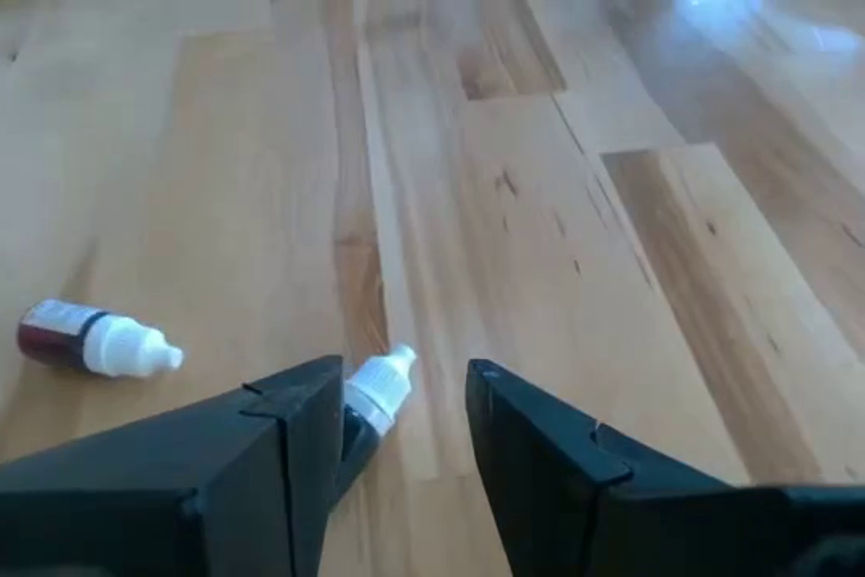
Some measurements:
**Question:** Sideways adjustment for the bottle located at 80,337?
A. left: 3.6 in
B. right: 3.6 in
**Answer:** A. left: 3.6 in

**Question:** Up or down, and how much, to bring the fingers in line with the white cap located at 378,387 in the wrist camera picture?
**Answer:** down: 0.6 in

**Question:** How far must I push the gripper forward so the fingertips line up with the bottle located at 80,337?
A. 4.2 in
B. 2.6 in
C. 1.6 in
**Answer:** C. 1.6 in

**Question:** Teleop check — nudging the hand 0.38 in forward, would it still be short of the white cap located at 378,387?
A. Yes
B. No
**Answer:** A. Yes

